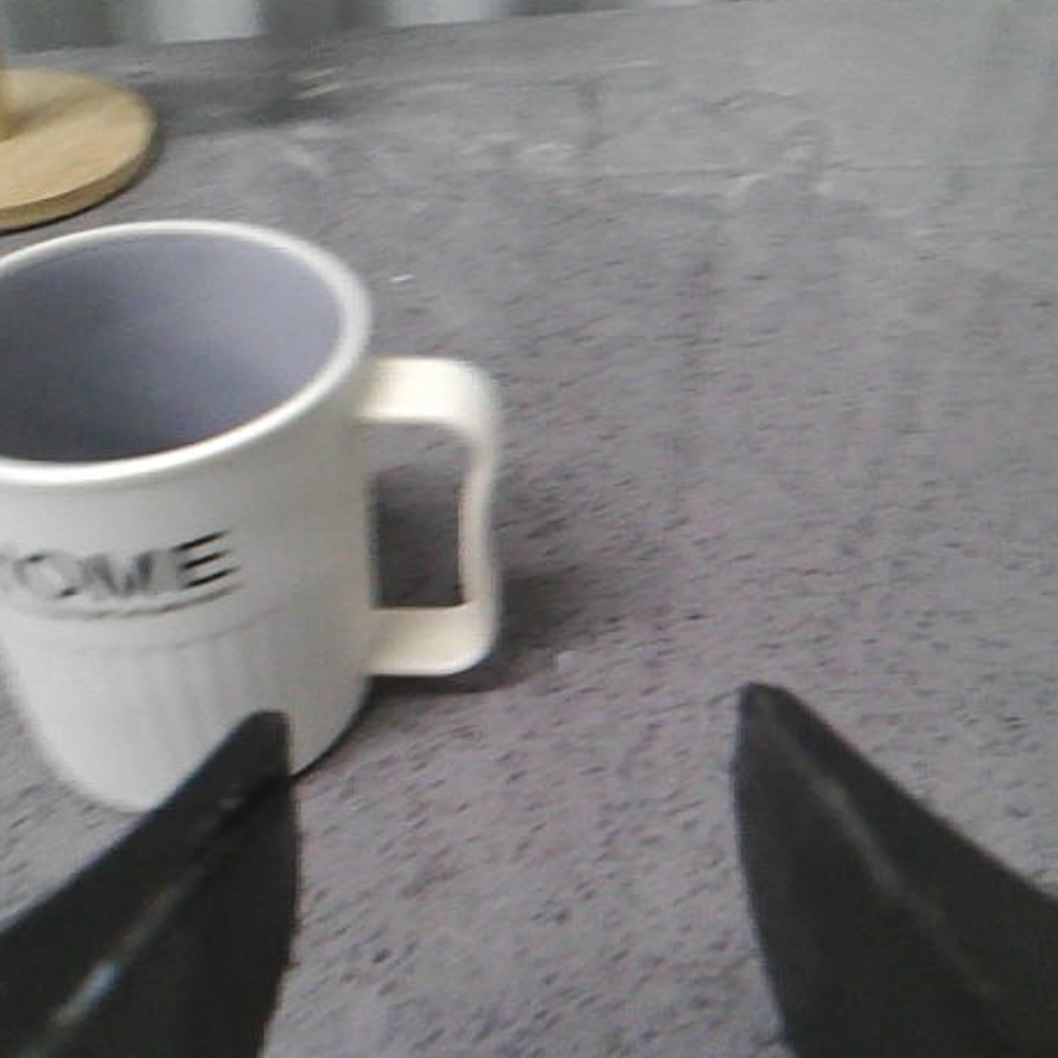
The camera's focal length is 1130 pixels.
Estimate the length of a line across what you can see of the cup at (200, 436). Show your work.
Physical size ≈ 10.8 cm
Opposite edges: (98, 231), (346, 730)
Size in the image = √((346 − 98)² + (730 − 231)²) = 557 px
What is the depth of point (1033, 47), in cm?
54.1
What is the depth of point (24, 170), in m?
0.417
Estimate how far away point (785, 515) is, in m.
0.290
